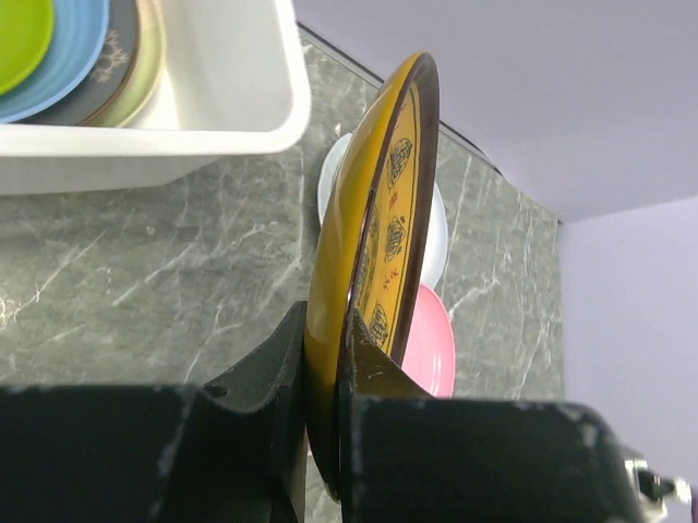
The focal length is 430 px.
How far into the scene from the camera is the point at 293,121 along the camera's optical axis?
0.813 feet

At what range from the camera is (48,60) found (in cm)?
25.3

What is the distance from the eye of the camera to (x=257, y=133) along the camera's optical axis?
22.9cm

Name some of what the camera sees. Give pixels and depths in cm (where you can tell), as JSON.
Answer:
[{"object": "white plastic bin", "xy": [165, 143], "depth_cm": 19.5}, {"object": "green plate", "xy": [16, 37]}, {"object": "light blue plate", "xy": [76, 56], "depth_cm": 26.0}, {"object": "yellow patterned plate", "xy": [376, 218]}]

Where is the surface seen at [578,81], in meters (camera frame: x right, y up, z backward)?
(0.297, 0.236, -0.543)

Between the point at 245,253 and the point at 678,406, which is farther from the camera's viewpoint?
the point at 678,406

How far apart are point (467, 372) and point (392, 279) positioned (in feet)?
1.47

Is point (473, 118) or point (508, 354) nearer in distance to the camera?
point (473, 118)

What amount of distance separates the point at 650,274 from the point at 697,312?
96 mm

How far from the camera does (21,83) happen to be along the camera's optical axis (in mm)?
244

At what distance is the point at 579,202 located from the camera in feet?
2.75

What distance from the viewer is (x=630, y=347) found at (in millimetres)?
782

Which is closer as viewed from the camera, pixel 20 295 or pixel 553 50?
pixel 20 295

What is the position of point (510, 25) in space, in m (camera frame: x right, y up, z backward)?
(0.183, 0.267, -0.472)

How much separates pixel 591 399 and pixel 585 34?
2.134 feet

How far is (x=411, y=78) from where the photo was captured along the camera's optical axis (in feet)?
0.41

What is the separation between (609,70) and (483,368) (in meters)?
0.43

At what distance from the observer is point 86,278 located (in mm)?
314
